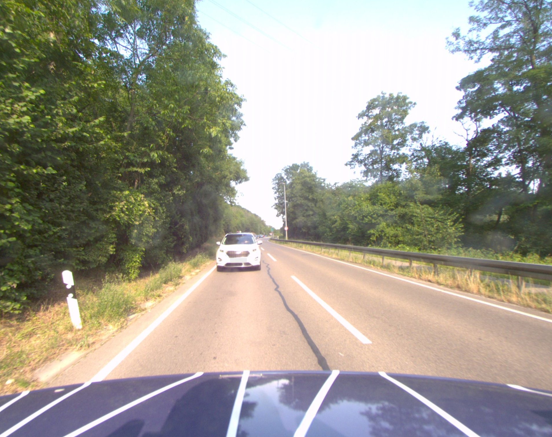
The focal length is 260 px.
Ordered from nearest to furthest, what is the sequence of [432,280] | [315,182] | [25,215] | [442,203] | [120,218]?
[25,215] < [120,218] < [432,280] < [442,203] < [315,182]

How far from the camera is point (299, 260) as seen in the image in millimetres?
16340

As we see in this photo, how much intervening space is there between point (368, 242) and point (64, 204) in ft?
76.2

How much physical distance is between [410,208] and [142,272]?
732 inches

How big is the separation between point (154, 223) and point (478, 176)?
26.5 m

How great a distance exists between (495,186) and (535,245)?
1664cm

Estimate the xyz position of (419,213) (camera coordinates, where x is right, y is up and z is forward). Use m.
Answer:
(10.14, 0.25, 20.45)

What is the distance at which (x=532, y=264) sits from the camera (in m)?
11.3

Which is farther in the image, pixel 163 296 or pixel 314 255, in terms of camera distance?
pixel 314 255

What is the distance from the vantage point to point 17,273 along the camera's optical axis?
165 inches

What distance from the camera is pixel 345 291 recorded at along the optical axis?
771 cm

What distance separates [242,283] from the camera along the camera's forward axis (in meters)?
9.12

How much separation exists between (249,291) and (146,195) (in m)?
5.37

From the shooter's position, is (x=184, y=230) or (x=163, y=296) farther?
(x=184, y=230)

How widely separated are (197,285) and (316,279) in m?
4.32

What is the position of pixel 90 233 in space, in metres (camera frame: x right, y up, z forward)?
(-4.78, -0.39, 6.28)

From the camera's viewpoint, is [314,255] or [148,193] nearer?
[148,193]

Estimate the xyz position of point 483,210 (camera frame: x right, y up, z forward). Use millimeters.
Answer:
(18761, 585, 26656)

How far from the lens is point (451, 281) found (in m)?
7.70

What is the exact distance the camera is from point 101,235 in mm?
6656

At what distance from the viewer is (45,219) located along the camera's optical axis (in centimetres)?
485

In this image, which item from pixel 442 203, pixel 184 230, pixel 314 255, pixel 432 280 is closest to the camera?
pixel 432 280

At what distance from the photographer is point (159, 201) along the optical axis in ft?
32.4
